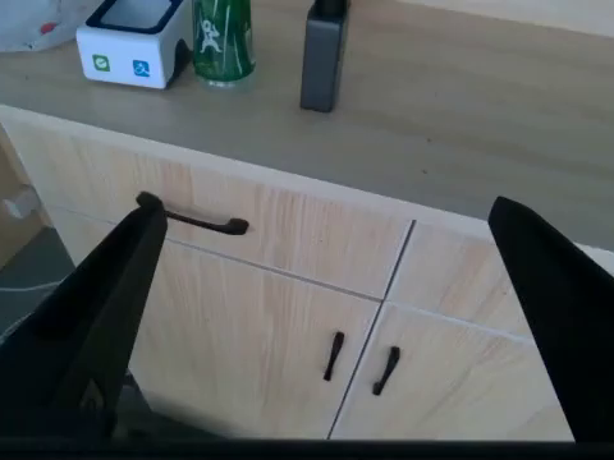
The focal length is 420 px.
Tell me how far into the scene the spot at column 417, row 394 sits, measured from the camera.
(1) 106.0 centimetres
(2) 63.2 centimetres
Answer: (2) 63.2 centimetres
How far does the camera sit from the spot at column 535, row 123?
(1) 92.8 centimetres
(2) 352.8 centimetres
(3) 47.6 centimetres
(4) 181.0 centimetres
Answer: (3) 47.6 centimetres
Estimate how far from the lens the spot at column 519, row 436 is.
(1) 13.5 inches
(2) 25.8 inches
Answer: (2) 25.8 inches
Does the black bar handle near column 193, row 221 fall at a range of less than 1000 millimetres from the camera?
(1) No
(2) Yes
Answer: (2) Yes
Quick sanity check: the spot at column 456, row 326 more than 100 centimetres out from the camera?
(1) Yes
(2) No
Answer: (2) No
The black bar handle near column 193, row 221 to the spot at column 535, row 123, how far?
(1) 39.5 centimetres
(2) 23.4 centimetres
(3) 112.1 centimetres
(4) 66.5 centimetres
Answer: (1) 39.5 centimetres
